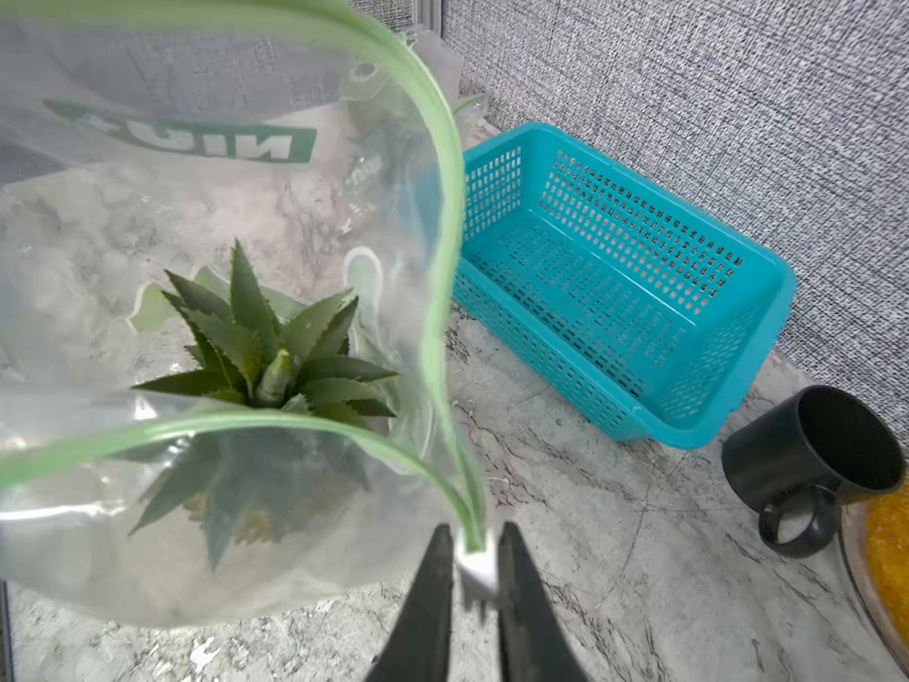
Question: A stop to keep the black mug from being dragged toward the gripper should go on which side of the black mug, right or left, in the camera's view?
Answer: left

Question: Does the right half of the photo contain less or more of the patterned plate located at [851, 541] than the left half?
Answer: more

